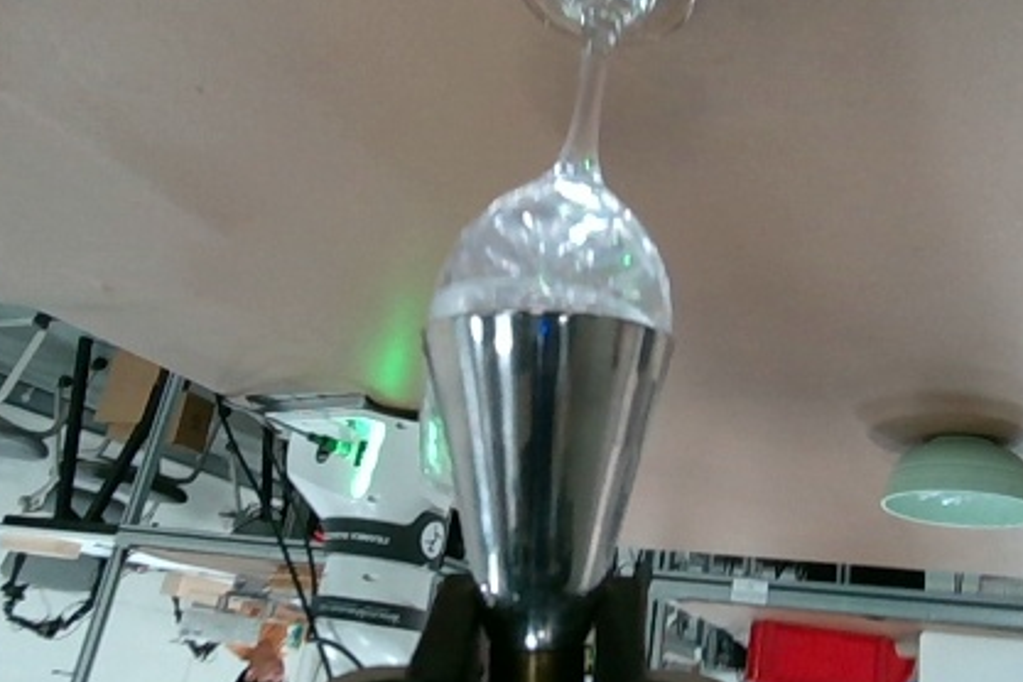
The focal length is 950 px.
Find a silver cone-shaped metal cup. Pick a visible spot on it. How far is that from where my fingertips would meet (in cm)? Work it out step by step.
Where the fingertips would meet: pixel (539, 666), depth ≈ 16.4 cm
Silver cone-shaped metal cup: pixel (545, 396), depth ≈ 14.3 cm
Forward = object depth − fingertip depth = 14.3 − 16.4 = -2.1 cm
Right of the fingertips ≈ 0.2 cm
Down from the fingertips ≈ -4.9 cm
Distance = √(forward² + right² + down²) = √((-2.1)² + 0.2² + (-4.9)²) = 5.3 cm
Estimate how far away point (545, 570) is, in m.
0.143
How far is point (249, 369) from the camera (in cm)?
90.6
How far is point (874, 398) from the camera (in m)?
0.749
